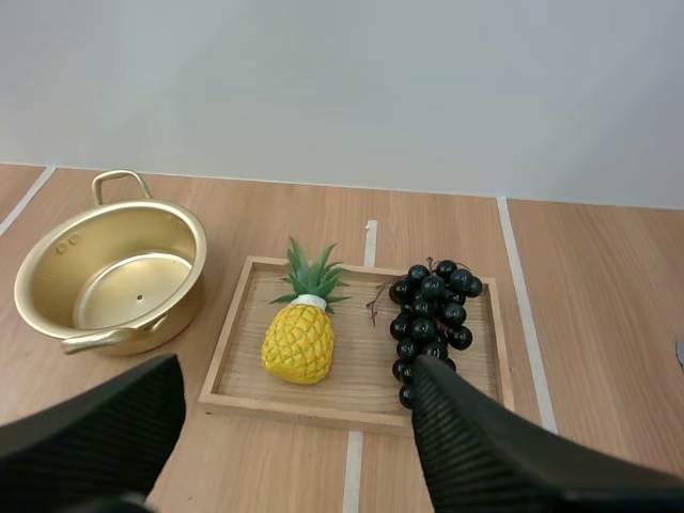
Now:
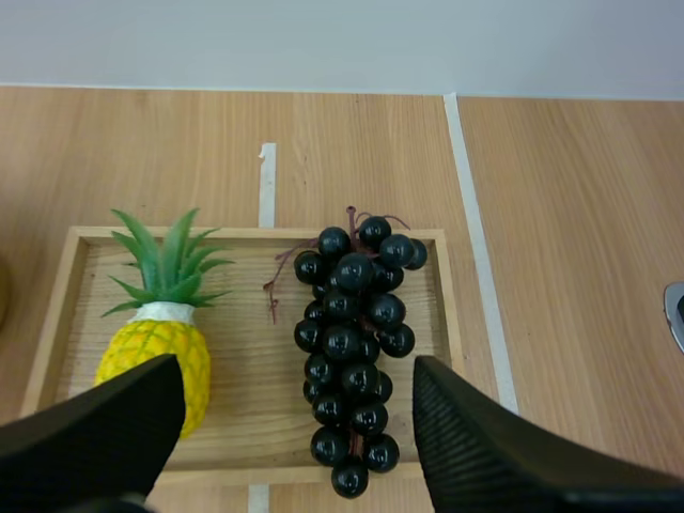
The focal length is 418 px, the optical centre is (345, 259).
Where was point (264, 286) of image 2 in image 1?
[367, 305]
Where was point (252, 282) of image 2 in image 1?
[359, 302]
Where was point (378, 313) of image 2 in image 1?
[448, 313]
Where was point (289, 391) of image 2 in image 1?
[382, 372]
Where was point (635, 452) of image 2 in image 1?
[653, 455]
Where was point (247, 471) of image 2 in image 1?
[352, 413]
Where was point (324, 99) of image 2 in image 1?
[411, 196]
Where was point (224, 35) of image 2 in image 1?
[352, 152]
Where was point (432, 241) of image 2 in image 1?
[486, 284]
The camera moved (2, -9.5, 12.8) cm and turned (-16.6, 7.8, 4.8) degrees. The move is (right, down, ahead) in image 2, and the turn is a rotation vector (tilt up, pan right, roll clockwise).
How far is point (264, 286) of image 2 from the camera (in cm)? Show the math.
Same point in image 1: (367, 305)
Lens distortion: small
Corrected for the turn = (367, 305) rotated by (16.6, -7.8, -4.8) degrees = (308, 183)
Shift in y = 183 − 286 = -103 px
Pixels from centre = 183 − 259 = -76 px
Depth = (focal length × move down − pixels from centre × move ahead) ÷ shift = (418 × (-9.5) − (-76) × 12.8) ÷ (-103) = (-3971 − (-972.8)) ÷ (-103) = -2998.2 ÷ (-103) = 29.1 cm
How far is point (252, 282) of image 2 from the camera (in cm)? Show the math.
Same point in image 1: (359, 302)
Lens distortion: small
Corrected for the turn = (359, 302) rotated by (16.6, -7.8, -4.8) degrees = (300, 181)
Shift in y = 181 − 282 = -101 px
Pixels from centre = 181 − 259 = -78 px
Depth = (focal length × move down − pixels from centre × move ahead) ÷ shift = (418 × (-9.5) − (-78) × 12.8) ÷ (-101) = (-3971 − (-998.4)) ÷ (-101) = -2972.6 ÷ (-101) = 29.4 cm
